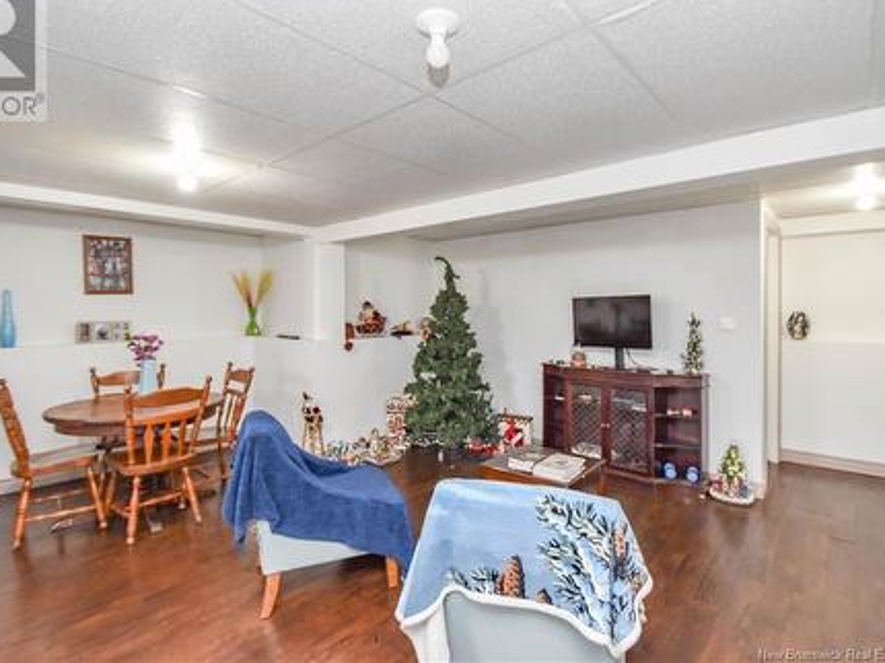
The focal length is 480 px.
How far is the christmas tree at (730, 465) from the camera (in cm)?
372.1
